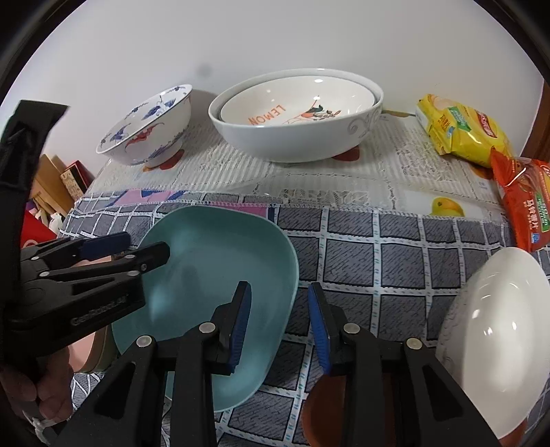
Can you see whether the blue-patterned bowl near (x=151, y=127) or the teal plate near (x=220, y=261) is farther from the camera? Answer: the blue-patterned bowl
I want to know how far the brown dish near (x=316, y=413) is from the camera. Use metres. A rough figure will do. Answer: 0.08 metres
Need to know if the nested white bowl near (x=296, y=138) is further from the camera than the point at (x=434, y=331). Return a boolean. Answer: true
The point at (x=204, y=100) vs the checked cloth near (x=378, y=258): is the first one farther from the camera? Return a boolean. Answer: true
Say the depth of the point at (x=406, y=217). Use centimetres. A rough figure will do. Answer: 15 centimetres
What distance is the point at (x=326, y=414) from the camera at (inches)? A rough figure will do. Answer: 3 inches
